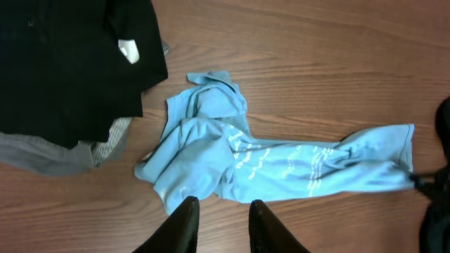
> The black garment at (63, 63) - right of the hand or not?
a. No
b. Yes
a. No
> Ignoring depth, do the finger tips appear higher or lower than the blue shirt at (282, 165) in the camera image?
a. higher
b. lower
b. lower
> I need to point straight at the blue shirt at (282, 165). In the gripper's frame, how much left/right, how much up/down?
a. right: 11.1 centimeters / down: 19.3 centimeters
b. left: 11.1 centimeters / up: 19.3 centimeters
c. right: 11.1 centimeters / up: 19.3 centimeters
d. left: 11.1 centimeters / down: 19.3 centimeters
a. right: 11.1 centimeters / down: 19.3 centimeters
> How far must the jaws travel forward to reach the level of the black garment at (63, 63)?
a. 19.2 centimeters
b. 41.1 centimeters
a. 19.2 centimeters
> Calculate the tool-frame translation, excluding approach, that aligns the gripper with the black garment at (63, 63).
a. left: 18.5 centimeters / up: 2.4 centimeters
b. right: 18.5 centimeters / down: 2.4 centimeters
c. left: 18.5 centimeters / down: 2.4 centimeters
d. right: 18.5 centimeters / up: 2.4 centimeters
a. left: 18.5 centimeters / up: 2.4 centimeters
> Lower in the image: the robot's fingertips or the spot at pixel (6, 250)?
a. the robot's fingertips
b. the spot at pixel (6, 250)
b. the spot at pixel (6, 250)
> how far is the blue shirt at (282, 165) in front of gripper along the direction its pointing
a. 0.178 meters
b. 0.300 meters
b. 0.300 meters
